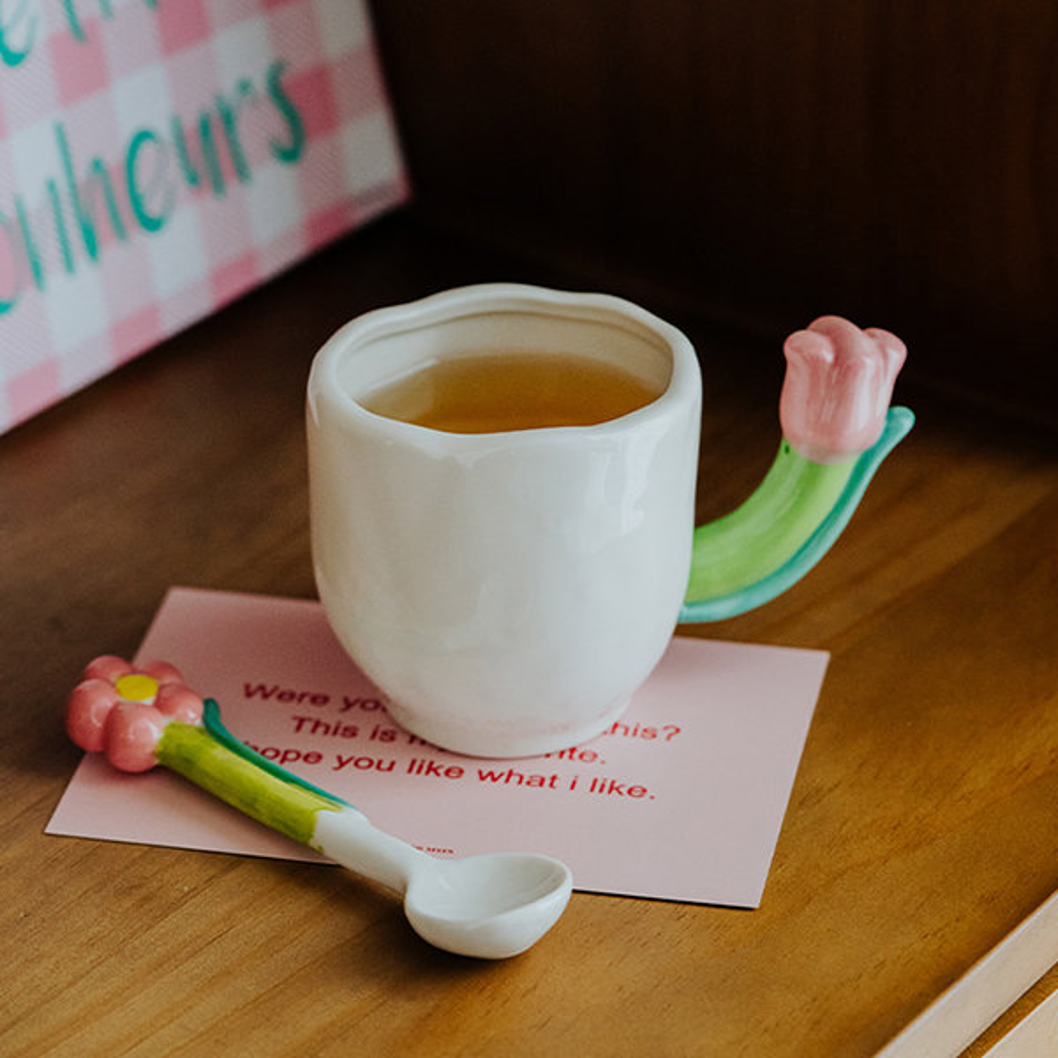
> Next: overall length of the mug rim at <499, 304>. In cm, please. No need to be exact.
8 cm
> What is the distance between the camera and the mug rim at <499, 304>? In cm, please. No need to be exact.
59 cm
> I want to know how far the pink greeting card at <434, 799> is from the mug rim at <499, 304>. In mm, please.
108 mm
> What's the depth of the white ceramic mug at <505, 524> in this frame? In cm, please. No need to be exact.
54 cm
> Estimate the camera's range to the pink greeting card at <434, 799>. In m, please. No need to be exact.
0.57 m
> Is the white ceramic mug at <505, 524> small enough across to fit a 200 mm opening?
Yes
